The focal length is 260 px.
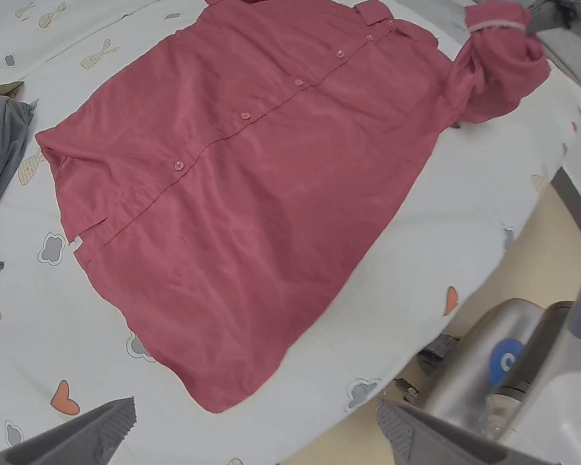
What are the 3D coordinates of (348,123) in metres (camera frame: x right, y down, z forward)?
(0.073, -0.136, 0.317)

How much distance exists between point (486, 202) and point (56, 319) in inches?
22.02

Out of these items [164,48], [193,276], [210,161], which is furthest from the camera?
[164,48]

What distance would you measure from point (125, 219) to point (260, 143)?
0.589ft

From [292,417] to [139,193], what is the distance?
0.294m

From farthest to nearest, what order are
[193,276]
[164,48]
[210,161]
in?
[164,48], [210,161], [193,276]

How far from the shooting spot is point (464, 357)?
37.9 centimetres

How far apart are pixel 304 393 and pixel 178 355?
12.9 cm

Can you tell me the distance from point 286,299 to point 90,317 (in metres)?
0.220

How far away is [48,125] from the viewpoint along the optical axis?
0.322m

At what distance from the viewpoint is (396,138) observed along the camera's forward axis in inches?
12.45

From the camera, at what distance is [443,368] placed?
39.5 centimetres

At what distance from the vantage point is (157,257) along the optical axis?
244mm

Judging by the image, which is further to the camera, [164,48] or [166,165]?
[164,48]

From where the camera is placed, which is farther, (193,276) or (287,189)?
(287,189)

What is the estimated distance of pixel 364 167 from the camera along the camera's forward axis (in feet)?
0.975

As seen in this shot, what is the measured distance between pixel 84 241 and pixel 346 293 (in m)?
0.298

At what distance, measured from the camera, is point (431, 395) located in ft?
1.178

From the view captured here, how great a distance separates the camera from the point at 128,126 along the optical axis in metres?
0.309

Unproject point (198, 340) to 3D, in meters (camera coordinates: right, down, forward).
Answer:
(-0.086, 0.101, 0.220)

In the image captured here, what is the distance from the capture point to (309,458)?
1.558 feet

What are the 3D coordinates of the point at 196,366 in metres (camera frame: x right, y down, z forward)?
(-0.087, 0.125, 0.211)

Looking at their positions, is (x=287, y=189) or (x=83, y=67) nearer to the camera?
(x=287, y=189)
